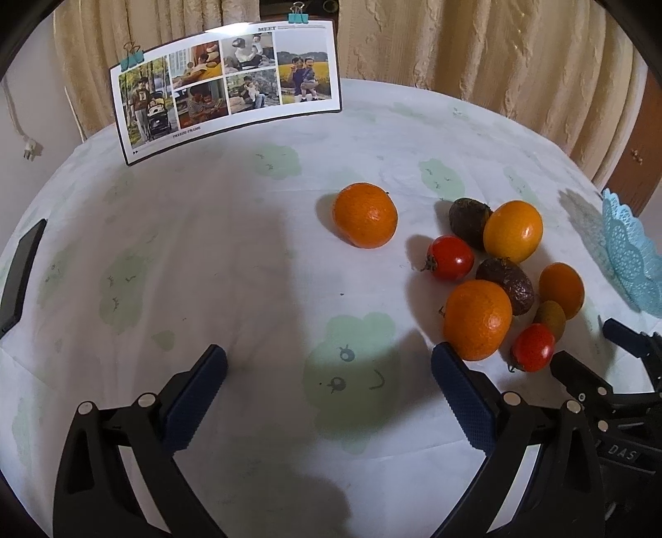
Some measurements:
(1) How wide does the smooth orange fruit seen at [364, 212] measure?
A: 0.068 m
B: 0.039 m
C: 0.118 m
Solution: B
